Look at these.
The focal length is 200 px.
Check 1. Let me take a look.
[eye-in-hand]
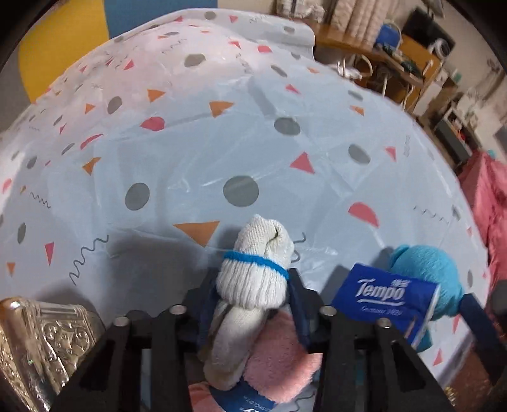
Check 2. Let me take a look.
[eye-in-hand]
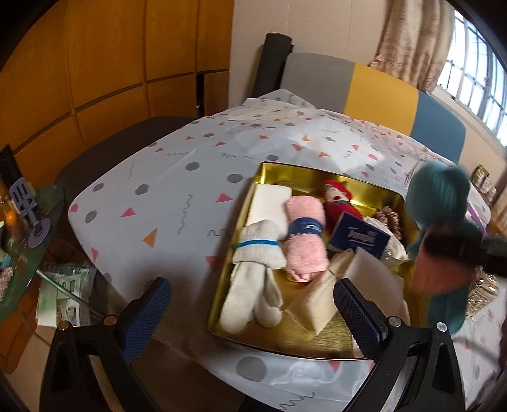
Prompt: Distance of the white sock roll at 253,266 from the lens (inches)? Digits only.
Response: 8

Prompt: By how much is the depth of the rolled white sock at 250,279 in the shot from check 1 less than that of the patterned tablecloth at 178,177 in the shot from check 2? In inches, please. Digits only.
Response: 11

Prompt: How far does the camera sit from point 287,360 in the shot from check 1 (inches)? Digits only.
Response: 4

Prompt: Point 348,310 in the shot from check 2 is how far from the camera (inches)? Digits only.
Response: 3

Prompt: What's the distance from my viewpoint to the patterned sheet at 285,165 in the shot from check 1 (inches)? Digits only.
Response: 7

